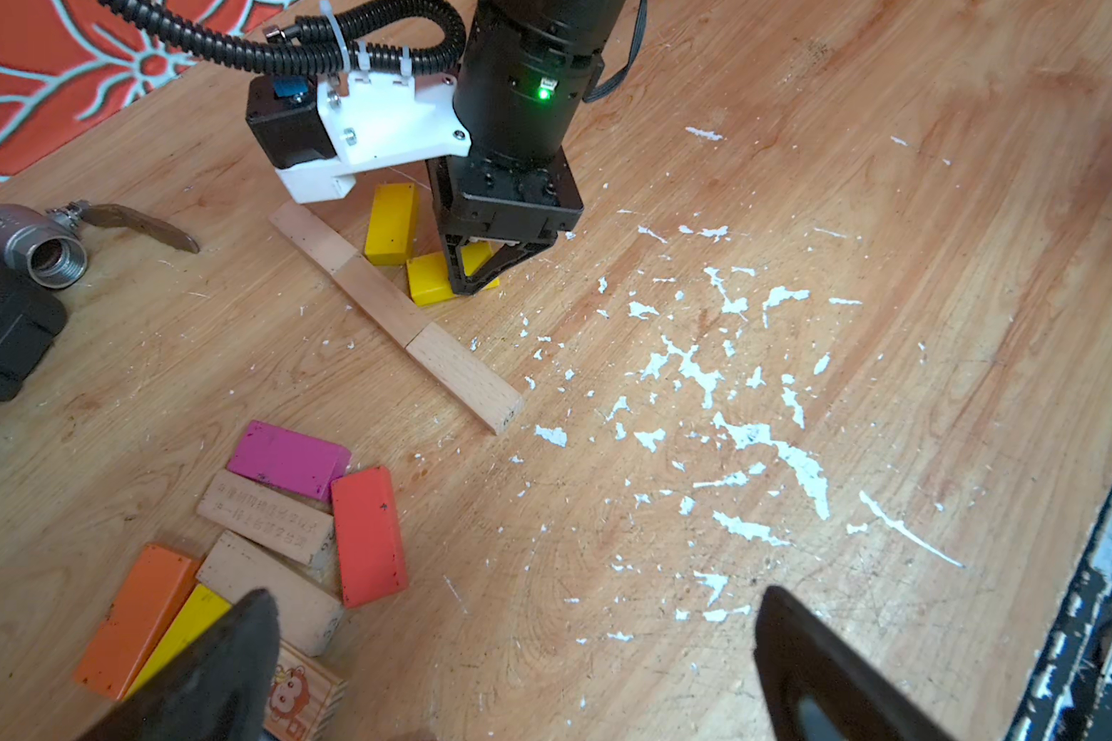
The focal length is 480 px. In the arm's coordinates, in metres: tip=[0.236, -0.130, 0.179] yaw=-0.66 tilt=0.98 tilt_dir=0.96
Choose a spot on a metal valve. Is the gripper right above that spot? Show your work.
Metal valve: at (45, 248)
Where the gripper would land: (543, 618)
Error right in the picture: about -0.345 m
Error up in the picture: about 0.217 m
Picture right, in the arm's axes = (cos(yaw), sin(yaw)) = (cos(-0.66), sin(-0.66)) = (0.790, -0.613)
Picture up, in the arm's axes = (-sin(yaw), cos(yaw)) = (0.613, 0.790)
Move = error right * picture right + error up * picture up = -0.345 * (0.790, -0.613) + 0.217 * (0.613, 0.790) = (-0.140, 0.383) m
Target = tip + move = (0.236, -0.130) + (-0.140, 0.383) = (0.096, 0.253) m
Length of the move = sqrt((-0.140)^2 + 0.383^2) = 0.408 m
Lined up (within 0.02 m)? 0.408 >= 0.02, so no
